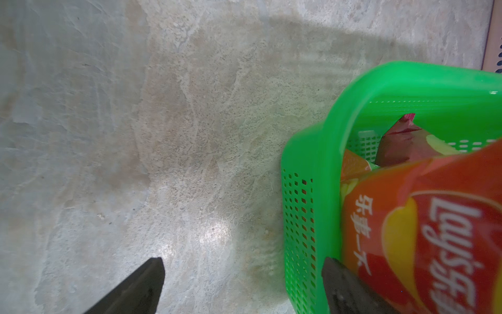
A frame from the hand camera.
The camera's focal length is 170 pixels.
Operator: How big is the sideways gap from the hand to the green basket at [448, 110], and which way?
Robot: right 215mm
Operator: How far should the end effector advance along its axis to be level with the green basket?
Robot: about 126mm
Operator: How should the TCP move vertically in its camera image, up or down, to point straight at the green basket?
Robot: up
